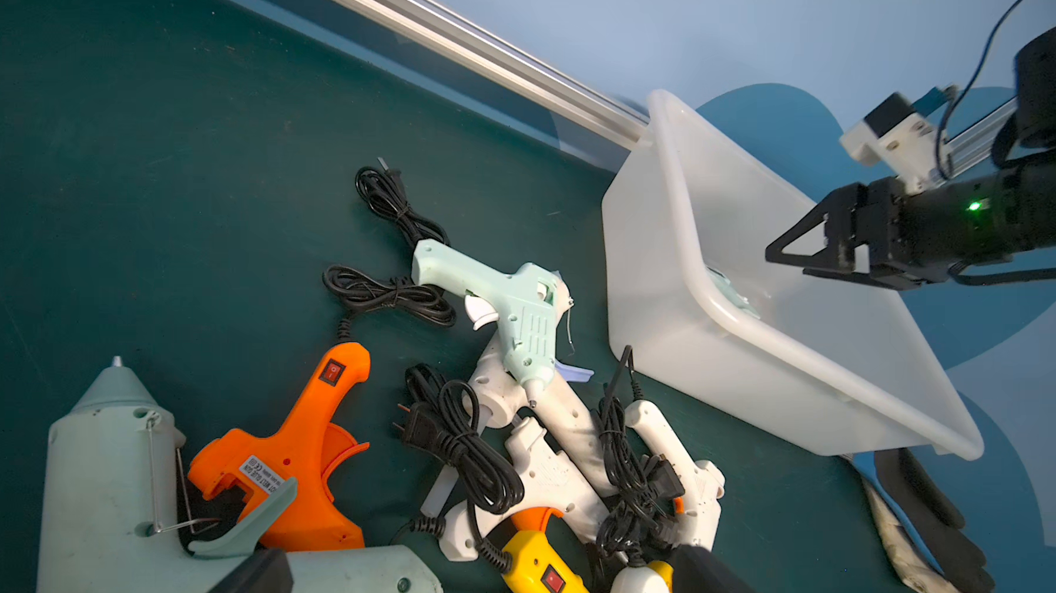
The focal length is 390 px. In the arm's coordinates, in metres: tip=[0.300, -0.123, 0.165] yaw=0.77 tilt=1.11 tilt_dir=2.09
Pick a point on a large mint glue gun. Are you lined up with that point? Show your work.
Large mint glue gun: pixel (522, 299)
Spot straight below the gripper: (382, 569)
Offset right in the image: about 0.071 m
Offset up in the image: about 0.150 m
Image right, in the arm's axes = (cos(yaw), sin(yaw)) = (cos(0.77), sin(0.77)) = (0.718, 0.696)
Image up, in the arm's axes = (-sin(yaw), cos(yaw)) = (-0.696, 0.718)
Move = offset right * image right + offset up * image up = 0.071 * (0.718, 0.696) + 0.150 * (-0.696, 0.718) = (-0.053, 0.157) m
Target = tip + move = (0.300, -0.123) + (-0.053, 0.157) = (0.247, 0.034) m
Length of the move = sqrt((-0.053)^2 + 0.157^2) = 0.166 m
Lined up (within 0.02 m)? 0.166 >= 0.02, so no
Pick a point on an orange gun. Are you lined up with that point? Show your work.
Orange gun: pixel (241, 460)
Spot straight below the gripper: (382, 569)
Offset right in the image: about -0.069 m
Offset up in the image: about 0.041 m
Image right, in the arm's axes = (cos(yaw), sin(yaw)) = (cos(0.77), sin(0.77)) = (0.718, 0.696)
Image up, in the arm's axes = (-sin(yaw), cos(yaw)) = (-0.696, 0.718)
Move = offset right * image right + offset up * image up = -0.069 * (0.718, 0.696) + 0.041 * (-0.696, 0.718) = (-0.078, -0.019) m
Target = tip + move = (0.300, -0.123) + (-0.078, -0.019) = (0.222, -0.142) m
Length of the move = sqrt((-0.078)^2 + (-0.019)^2) = 0.080 m
Lined up (within 0.02 m)? 0.080 >= 0.02, so no
